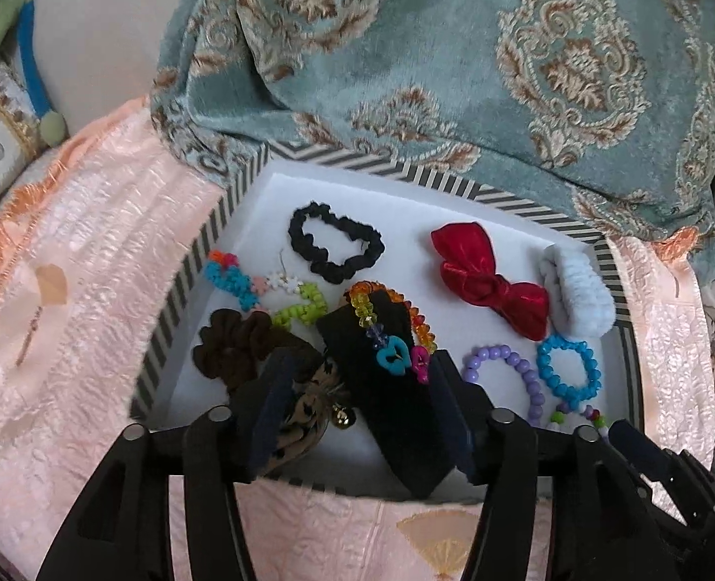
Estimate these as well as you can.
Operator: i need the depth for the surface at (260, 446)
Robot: ~7.4 centimeters
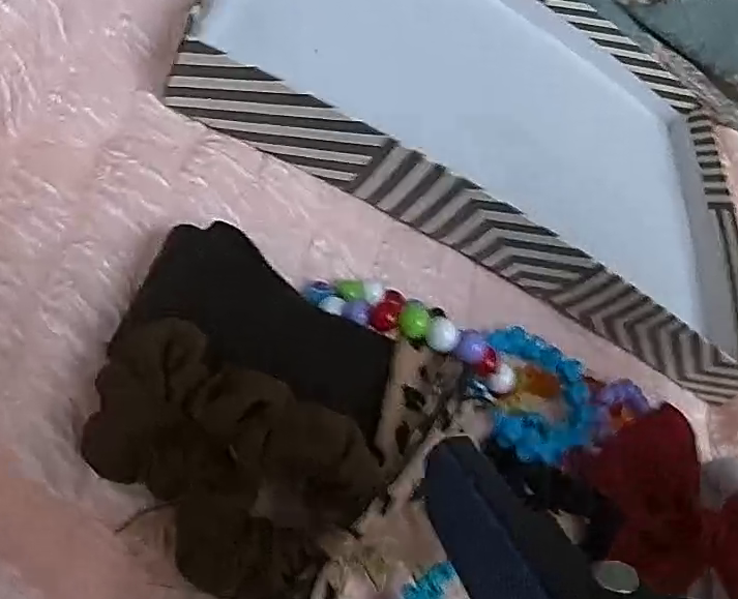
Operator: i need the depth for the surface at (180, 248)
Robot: ~17.0 centimeters
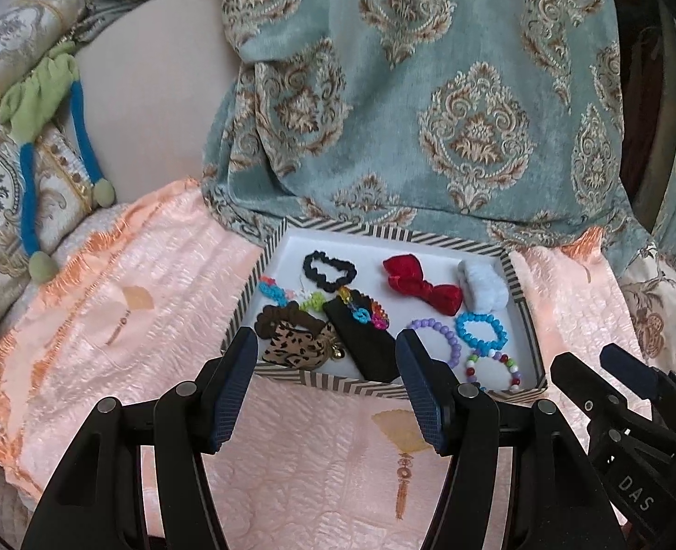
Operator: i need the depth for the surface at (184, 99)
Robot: ~42.9 centimeters
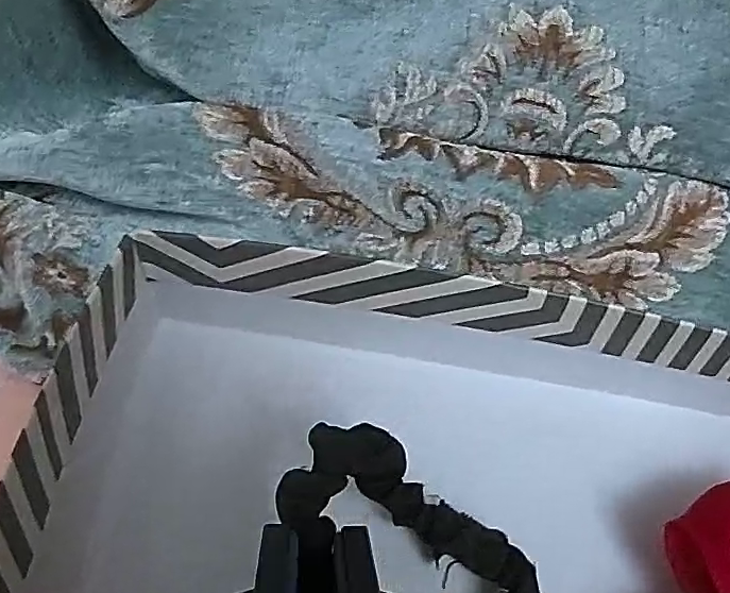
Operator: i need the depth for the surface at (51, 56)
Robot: ~21.4 centimeters
